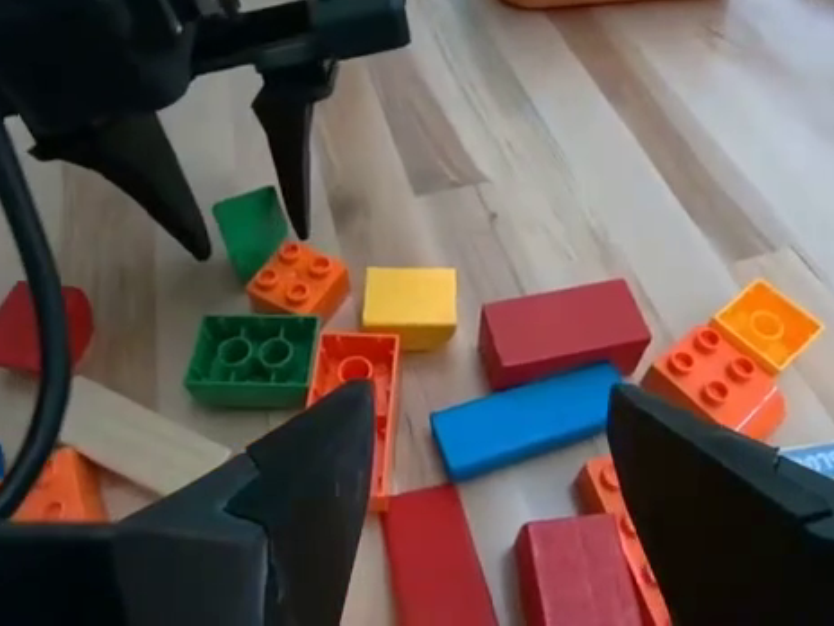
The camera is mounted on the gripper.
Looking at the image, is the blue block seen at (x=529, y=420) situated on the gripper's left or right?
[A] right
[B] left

A

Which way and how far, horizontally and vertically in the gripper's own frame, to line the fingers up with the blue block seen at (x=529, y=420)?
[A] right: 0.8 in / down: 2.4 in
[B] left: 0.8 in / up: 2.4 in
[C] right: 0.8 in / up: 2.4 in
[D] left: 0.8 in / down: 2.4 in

A

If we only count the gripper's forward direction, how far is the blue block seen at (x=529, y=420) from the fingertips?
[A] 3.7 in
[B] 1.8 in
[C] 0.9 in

A

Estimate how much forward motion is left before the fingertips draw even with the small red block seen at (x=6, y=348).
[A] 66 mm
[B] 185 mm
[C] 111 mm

C

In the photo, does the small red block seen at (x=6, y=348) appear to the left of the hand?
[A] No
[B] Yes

B

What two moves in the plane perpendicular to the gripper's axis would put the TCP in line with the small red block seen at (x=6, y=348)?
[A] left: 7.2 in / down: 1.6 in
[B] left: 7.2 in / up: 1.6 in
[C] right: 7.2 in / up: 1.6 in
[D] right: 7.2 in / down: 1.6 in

A

